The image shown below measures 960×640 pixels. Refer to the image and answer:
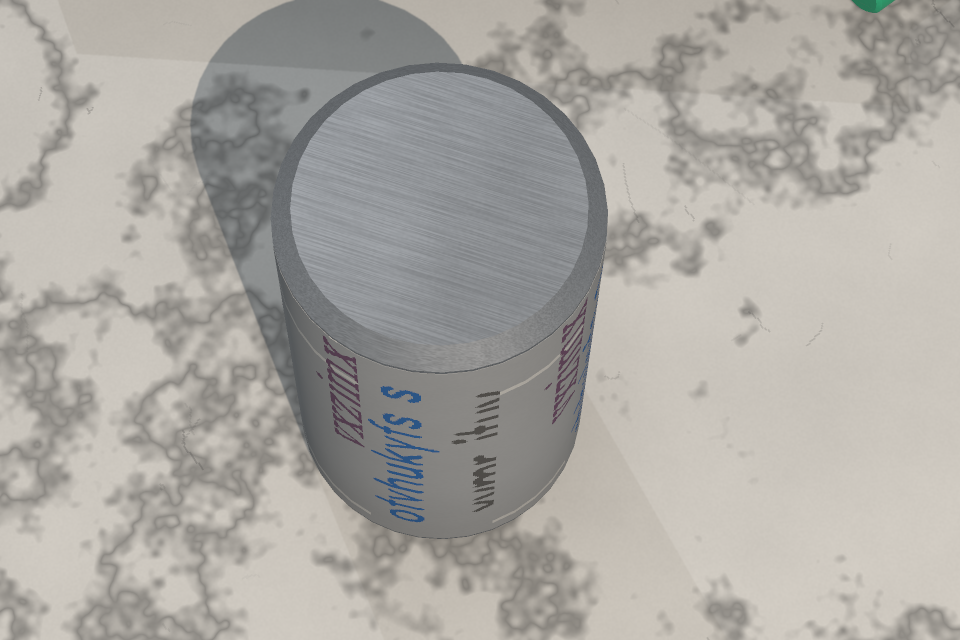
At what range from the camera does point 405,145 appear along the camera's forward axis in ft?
1.645

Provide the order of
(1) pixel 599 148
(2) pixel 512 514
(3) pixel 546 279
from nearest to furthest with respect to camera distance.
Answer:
(3) pixel 546 279 < (2) pixel 512 514 < (1) pixel 599 148

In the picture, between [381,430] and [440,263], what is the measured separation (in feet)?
0.166

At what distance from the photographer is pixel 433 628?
59.2cm

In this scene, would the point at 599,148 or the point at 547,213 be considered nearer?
the point at 547,213

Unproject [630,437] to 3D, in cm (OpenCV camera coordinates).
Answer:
(3.6, 2.8, 60.9)

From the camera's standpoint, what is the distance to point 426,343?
19.16 inches

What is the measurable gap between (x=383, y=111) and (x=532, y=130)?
0.030 metres

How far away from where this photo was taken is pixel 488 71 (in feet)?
1.676

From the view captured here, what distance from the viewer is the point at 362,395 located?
512 millimetres

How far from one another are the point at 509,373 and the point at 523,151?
4.4 centimetres

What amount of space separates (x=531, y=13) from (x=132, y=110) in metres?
0.104

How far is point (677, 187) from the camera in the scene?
0.632 m

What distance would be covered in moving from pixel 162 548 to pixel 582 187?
15.8 centimetres

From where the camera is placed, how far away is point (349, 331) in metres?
0.489

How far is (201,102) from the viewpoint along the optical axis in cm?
63.9

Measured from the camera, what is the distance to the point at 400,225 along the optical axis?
495mm

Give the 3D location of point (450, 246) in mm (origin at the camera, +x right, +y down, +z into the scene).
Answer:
(-6, -14, 494)

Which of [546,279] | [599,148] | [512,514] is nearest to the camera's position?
[546,279]

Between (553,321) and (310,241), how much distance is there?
0.049 m

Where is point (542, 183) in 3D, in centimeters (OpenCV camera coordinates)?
(1.2, -2.7, 49.9)

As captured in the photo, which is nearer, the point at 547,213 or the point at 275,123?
the point at 547,213

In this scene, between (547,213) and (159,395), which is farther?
(159,395)
